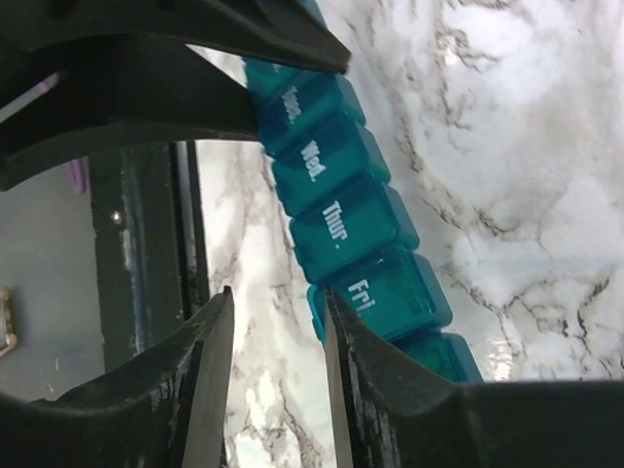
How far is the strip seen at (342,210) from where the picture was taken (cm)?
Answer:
Looks like 16.1 cm.
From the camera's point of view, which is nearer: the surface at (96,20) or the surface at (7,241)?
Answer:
The surface at (96,20), it seems.
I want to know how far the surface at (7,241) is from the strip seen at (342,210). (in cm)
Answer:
They're about 57.7 cm apart.
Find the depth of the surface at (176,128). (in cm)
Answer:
Roughly 17.8 cm.
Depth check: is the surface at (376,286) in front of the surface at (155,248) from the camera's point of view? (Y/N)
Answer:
Y.
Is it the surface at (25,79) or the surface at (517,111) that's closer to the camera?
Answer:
The surface at (25,79), it seems.
